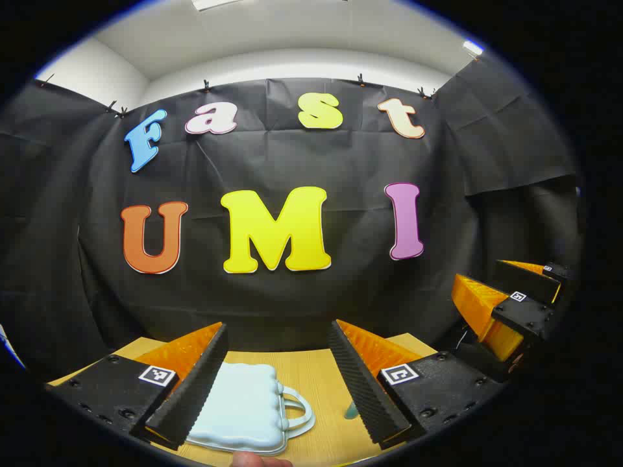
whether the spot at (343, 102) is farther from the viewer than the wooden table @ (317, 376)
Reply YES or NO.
YES

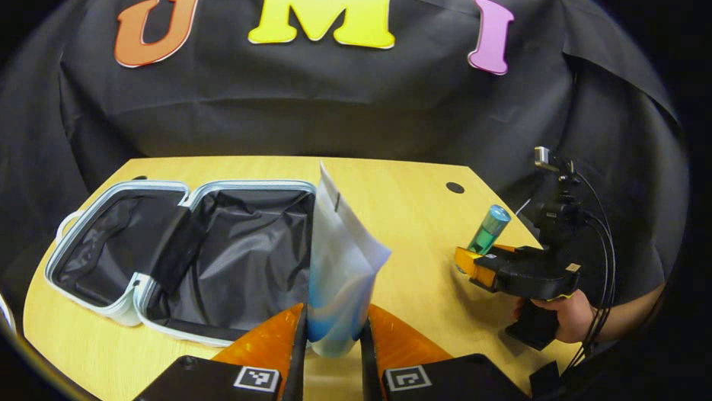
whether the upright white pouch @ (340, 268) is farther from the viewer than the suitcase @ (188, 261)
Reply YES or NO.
NO

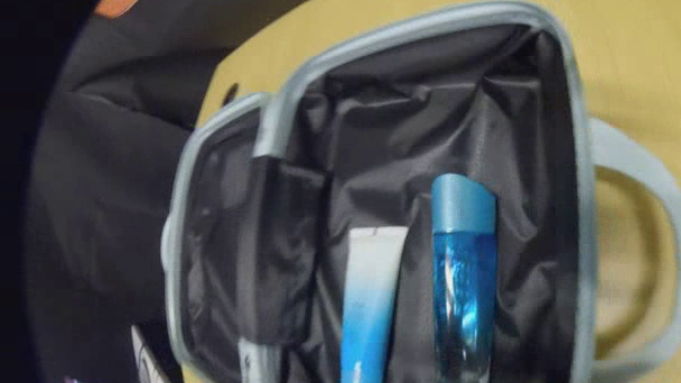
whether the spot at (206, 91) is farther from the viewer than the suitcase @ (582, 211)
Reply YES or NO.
YES

